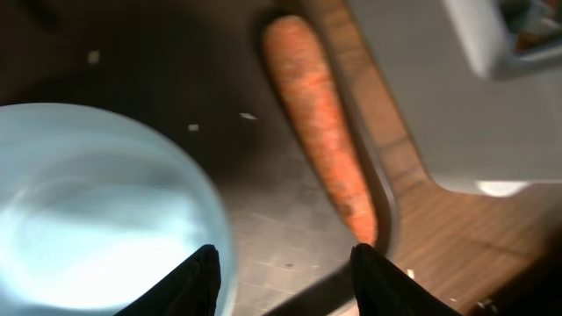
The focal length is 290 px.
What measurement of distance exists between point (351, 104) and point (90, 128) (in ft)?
0.432

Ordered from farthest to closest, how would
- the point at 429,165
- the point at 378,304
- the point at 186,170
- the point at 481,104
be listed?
1. the point at 429,165
2. the point at 186,170
3. the point at 481,104
4. the point at 378,304

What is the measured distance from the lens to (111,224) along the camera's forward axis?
14.0cm

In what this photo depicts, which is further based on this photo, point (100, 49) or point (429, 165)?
point (429, 165)

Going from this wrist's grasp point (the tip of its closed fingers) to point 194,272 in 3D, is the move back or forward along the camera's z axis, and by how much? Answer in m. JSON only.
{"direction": "back", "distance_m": 0.023}

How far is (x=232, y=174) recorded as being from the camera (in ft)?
0.500

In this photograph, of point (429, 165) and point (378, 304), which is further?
point (429, 165)

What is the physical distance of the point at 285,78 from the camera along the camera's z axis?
135 mm

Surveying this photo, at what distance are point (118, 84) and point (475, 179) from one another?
18.9 cm

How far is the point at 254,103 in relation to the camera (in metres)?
0.153

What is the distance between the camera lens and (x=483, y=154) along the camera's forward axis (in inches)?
5.37

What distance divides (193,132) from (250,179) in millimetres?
39

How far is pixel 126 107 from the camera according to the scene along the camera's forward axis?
140 millimetres

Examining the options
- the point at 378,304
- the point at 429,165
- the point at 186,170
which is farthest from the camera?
the point at 429,165

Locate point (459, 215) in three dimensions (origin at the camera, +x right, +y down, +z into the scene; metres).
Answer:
(0.118, 0.038, 0.190)

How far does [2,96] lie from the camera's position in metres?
0.129

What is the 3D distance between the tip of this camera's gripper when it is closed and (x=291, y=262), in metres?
0.072

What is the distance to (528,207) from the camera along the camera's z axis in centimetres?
20.3

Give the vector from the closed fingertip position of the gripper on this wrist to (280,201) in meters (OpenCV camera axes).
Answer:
(-0.001, -0.010, 0.064)

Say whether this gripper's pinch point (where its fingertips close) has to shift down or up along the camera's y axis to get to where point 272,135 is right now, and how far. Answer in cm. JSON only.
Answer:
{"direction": "up", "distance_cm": 4.6}

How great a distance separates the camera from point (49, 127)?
0.416 feet

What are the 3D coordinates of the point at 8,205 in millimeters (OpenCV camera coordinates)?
(-126, 22, 130)

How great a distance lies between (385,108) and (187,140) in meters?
0.116

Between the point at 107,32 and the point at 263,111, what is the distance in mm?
84

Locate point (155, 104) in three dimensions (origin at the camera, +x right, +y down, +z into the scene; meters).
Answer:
(-0.064, -0.027, 0.142)

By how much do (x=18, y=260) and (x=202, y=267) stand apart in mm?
118
